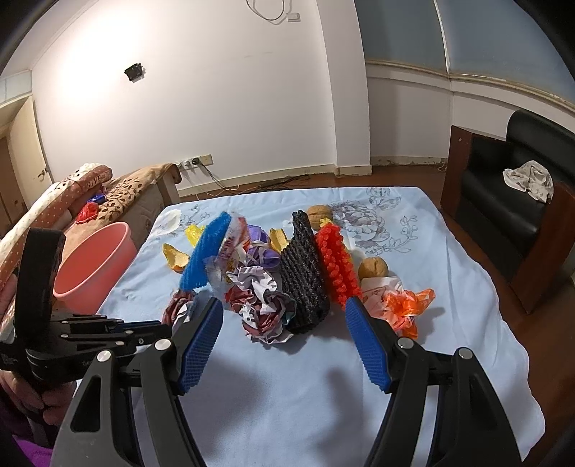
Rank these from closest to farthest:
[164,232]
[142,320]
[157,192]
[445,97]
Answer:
[142,320] < [164,232] < [157,192] < [445,97]

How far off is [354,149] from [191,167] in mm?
1329

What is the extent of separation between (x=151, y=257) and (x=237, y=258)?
215mm

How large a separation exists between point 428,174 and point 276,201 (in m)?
1.87

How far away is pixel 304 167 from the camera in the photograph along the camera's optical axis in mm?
1730

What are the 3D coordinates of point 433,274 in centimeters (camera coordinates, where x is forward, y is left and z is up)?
(21.7, -17.3, -3.6)

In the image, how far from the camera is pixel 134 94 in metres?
1.19

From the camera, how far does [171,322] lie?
216 millimetres

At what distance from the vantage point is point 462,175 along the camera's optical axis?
2.765ft

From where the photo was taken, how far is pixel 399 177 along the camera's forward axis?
62.52 inches

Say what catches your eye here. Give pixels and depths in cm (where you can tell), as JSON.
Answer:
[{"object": "black armchair", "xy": [510, 204]}, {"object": "pink bin", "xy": [91, 265]}, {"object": "crumpled red-and-white paper", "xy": [257, 301]}, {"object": "patterned sofa", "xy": [118, 193], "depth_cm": 65.8}]

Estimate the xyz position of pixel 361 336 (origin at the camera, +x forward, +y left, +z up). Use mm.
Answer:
(88, -34, -41)

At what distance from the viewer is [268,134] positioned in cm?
156.3

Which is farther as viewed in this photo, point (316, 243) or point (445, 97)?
point (445, 97)

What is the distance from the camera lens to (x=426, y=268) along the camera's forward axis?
22.8 centimetres

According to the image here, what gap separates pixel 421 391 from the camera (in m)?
0.05

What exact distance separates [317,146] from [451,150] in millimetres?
1026
